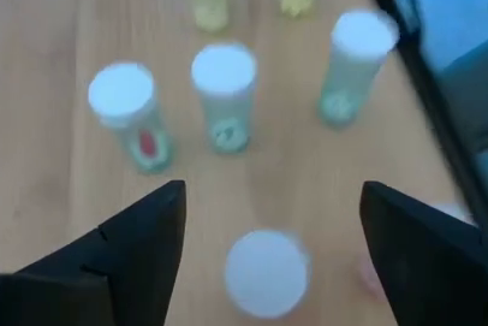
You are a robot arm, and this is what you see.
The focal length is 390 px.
Query: Quick one: is the white-capped medicine bottle at 122,87 under 0.36in wide? Write 1 for yes and 0 for no.
Result: 0
Query: Find the depth of the white-capped medicine bottle at 122,87.
Result: 6.2in
